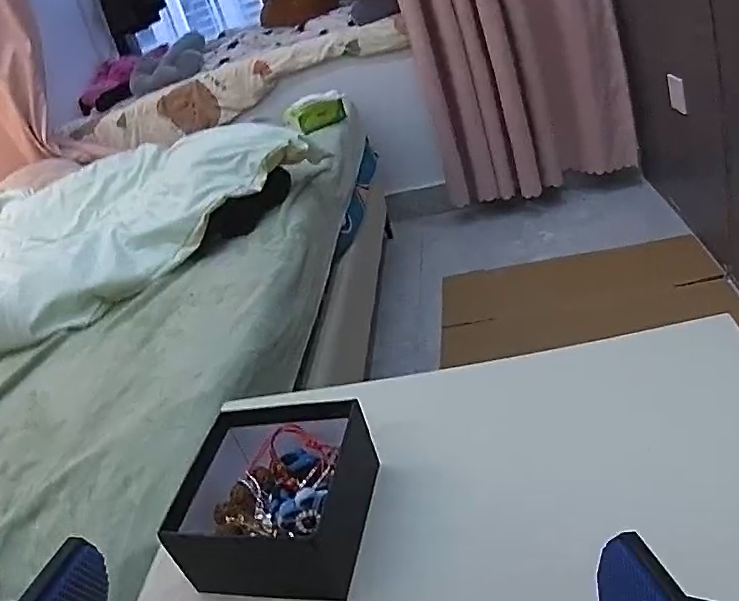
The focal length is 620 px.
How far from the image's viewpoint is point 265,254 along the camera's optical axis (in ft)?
2.835

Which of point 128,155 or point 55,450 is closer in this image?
point 55,450

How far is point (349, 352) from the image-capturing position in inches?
41.40

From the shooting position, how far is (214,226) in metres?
0.947

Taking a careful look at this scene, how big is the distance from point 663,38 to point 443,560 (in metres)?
1.407

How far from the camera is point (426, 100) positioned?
5.665 ft

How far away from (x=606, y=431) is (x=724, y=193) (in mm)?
1051

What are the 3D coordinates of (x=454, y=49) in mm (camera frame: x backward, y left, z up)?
(-1604, -236, 700)

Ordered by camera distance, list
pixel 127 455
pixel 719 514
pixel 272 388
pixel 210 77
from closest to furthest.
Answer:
1. pixel 719 514
2. pixel 127 455
3. pixel 272 388
4. pixel 210 77

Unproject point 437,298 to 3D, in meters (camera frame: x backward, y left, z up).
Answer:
(-1.520, -0.168, 0.006)

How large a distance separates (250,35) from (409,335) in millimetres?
1592

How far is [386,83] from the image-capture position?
1.797m

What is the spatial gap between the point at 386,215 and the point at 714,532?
158.3cm

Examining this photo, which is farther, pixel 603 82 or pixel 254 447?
pixel 603 82

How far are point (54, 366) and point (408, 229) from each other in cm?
135.9

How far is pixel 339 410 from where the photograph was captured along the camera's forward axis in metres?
0.397

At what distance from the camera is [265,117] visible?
1889mm

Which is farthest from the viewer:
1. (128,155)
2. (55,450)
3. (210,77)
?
(210,77)

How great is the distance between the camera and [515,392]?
44.2cm

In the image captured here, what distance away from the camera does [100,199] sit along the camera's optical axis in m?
1.302

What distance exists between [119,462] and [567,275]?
119.0cm

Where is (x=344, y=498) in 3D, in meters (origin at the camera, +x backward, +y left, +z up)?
(-0.342, 0.014, -0.113)

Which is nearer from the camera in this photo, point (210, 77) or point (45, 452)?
point (45, 452)
